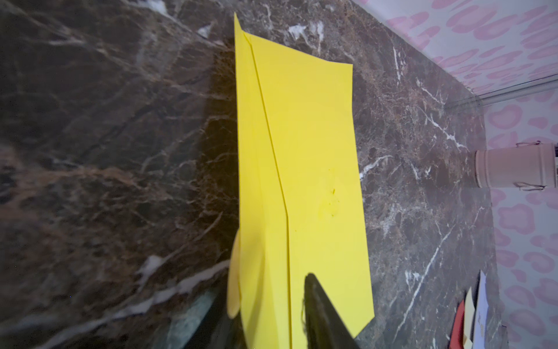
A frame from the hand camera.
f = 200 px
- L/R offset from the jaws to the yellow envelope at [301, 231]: 0.019 meters to the right
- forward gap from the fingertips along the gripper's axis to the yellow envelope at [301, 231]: 0.040 meters
